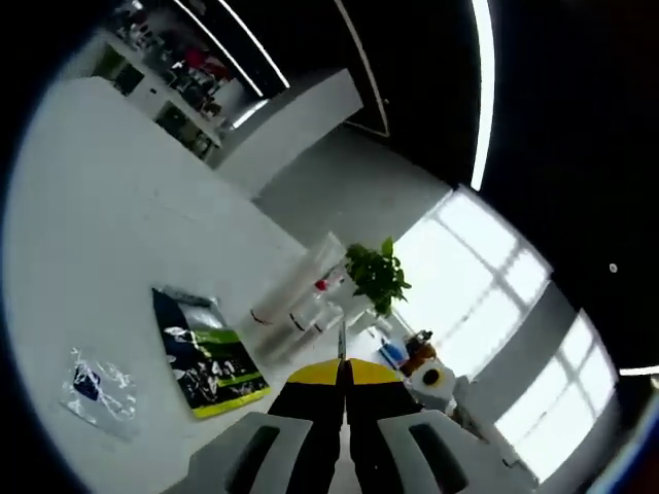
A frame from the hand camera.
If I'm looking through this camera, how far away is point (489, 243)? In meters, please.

About 2.093 m.

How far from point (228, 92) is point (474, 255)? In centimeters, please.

It's about 478.8 cm.

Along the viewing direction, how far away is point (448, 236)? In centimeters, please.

It's 227.8 cm away.

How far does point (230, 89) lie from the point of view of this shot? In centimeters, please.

It's 274.6 cm away.

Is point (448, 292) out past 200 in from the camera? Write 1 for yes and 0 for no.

0

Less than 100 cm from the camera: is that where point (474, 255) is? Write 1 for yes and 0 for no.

0

